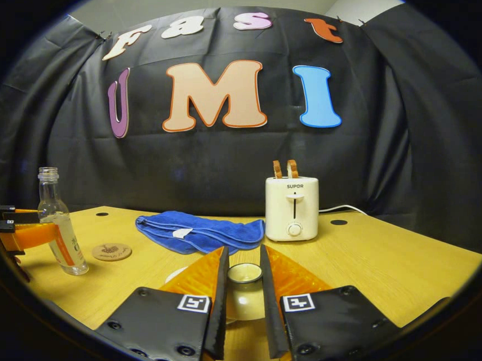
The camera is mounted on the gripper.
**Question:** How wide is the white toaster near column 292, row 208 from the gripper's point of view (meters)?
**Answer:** 0.130 meters

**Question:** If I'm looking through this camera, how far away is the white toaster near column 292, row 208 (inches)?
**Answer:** 15.7 inches

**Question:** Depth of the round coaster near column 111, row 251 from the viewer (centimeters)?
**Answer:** 24.7 centimeters

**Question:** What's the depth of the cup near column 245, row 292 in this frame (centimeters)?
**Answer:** 8.8 centimeters

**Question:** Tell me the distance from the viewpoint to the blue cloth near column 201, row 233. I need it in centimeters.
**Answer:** 39.0 centimeters

